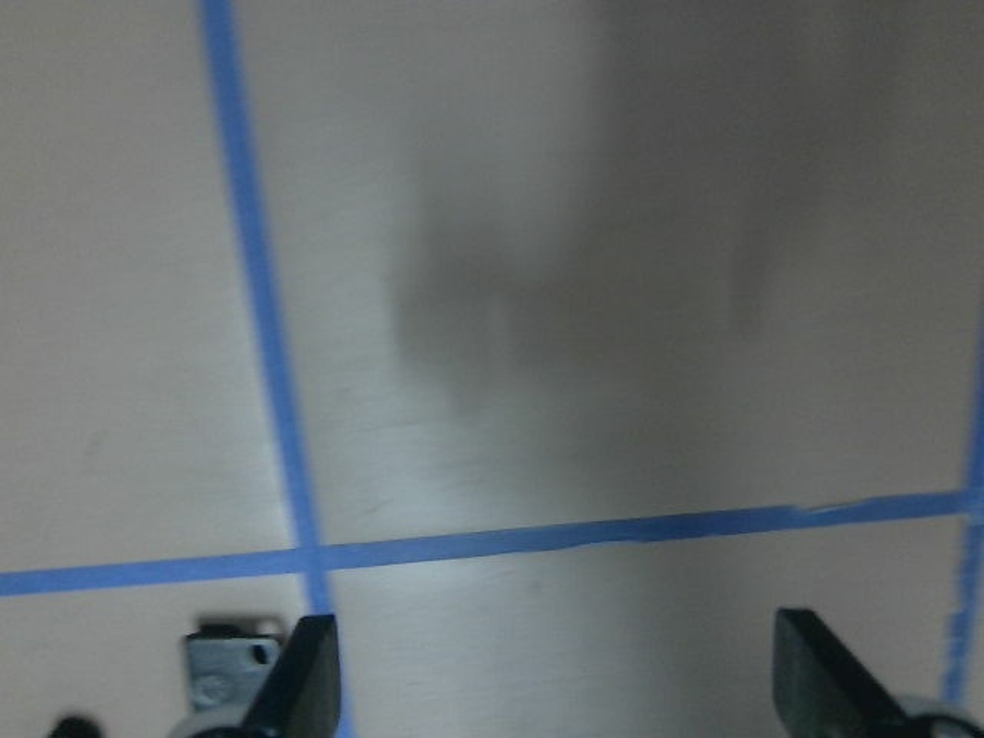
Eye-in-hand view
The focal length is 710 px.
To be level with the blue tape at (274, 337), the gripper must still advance 3.4 in.
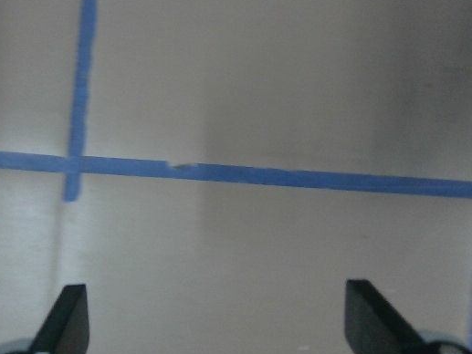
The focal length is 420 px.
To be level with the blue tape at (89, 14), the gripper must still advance 4.0 in.
